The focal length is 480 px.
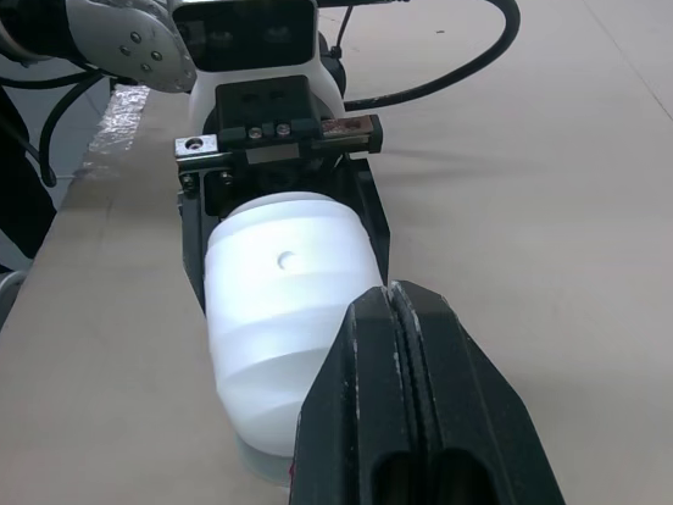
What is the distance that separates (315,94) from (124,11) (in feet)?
0.39

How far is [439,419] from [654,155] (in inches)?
12.09

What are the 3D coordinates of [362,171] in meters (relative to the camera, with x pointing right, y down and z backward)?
(0.009, -0.029, -0.175)

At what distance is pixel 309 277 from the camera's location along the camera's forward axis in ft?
0.38

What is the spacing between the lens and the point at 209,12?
5.32 inches

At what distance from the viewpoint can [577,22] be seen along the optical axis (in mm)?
407

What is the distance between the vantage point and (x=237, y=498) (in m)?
0.17

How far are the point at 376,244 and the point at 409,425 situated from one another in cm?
10.2

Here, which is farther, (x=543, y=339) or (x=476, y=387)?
(x=543, y=339)

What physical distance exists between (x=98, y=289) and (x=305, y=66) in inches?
5.89

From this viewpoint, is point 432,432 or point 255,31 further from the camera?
point 255,31

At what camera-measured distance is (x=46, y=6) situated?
241 millimetres

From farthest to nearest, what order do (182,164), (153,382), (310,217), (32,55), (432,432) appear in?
1. (32,55)
2. (153,382)
3. (182,164)
4. (310,217)
5. (432,432)

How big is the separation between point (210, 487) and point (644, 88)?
1.236 ft

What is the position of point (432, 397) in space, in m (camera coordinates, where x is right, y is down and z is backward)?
(0.012, 0.019, -0.063)

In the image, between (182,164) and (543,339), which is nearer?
(182,164)

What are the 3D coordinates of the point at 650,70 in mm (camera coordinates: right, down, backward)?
(239, -139, -358)

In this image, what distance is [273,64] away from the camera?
0.520 ft

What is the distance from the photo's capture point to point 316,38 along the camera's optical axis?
15.0 centimetres

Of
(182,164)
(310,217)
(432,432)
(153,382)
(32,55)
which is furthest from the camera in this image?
(32,55)

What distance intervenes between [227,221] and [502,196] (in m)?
0.18

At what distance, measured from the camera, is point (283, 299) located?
4.33 inches

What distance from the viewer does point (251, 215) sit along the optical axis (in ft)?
0.43
